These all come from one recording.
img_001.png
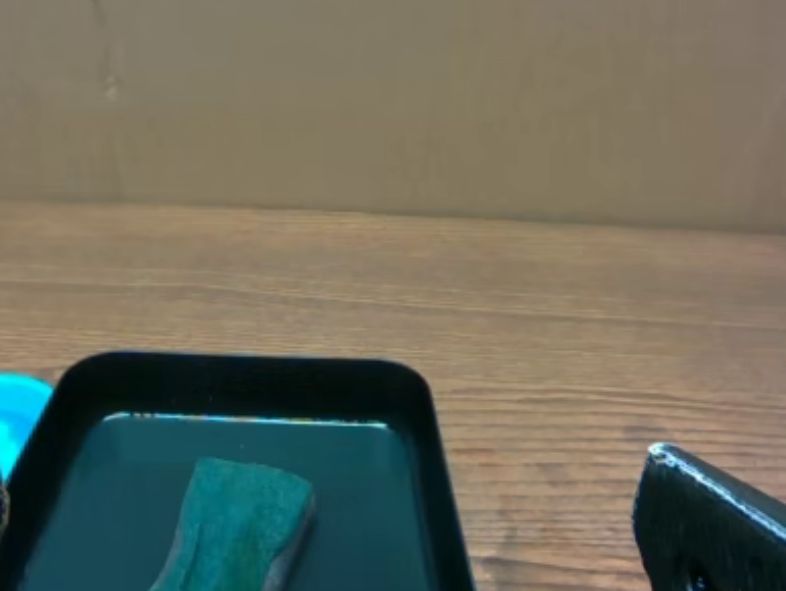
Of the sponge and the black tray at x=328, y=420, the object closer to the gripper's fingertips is the sponge.
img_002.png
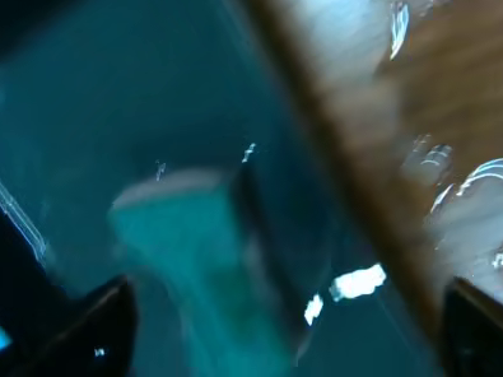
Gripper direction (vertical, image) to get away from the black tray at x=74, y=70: down.
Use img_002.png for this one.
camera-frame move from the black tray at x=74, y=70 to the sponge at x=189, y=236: 0.053 m right, 0.068 m down and 0.014 m back
